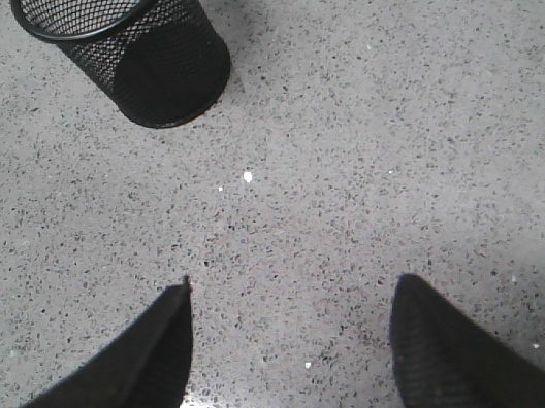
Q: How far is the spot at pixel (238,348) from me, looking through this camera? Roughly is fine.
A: Roughly 27 cm.
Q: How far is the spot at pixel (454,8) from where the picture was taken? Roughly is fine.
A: Roughly 30 cm.
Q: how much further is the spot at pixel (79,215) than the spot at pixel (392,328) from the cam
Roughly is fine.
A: Roughly 20 cm.
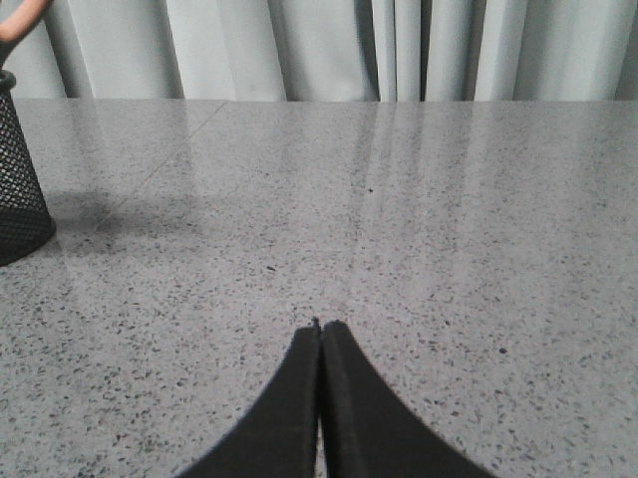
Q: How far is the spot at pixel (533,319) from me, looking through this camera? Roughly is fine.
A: Roughly 23 cm.
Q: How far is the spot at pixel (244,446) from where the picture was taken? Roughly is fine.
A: Roughly 7 cm.
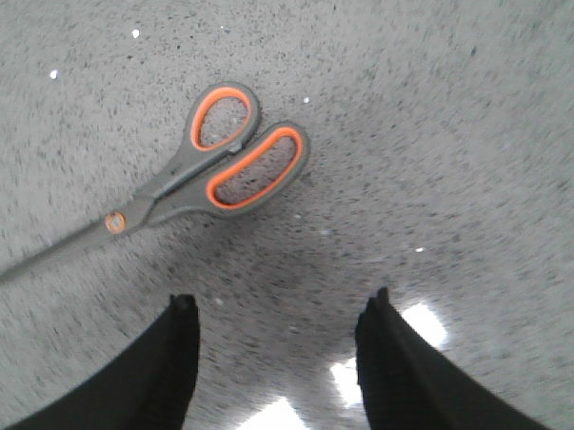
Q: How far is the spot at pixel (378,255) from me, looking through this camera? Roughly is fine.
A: Roughly 27 cm.
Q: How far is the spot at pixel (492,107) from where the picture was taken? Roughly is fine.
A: Roughly 28 cm.
